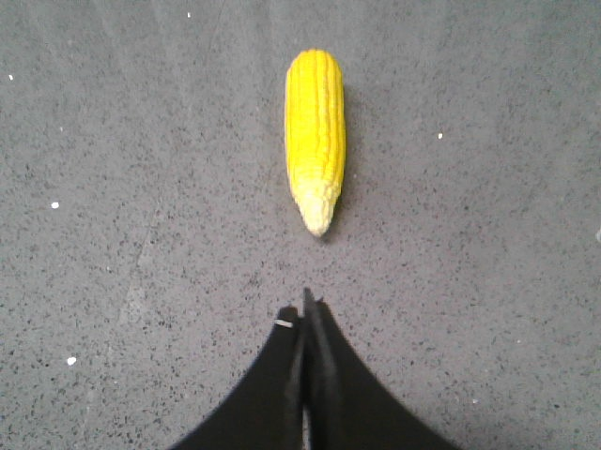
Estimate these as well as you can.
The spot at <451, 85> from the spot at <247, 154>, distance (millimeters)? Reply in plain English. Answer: Close to 209 mm.
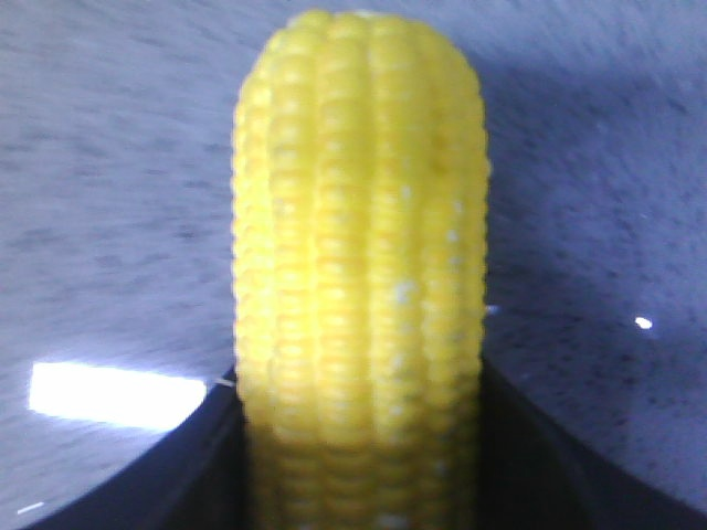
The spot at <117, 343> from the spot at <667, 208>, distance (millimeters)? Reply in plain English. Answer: Close to 172 mm.
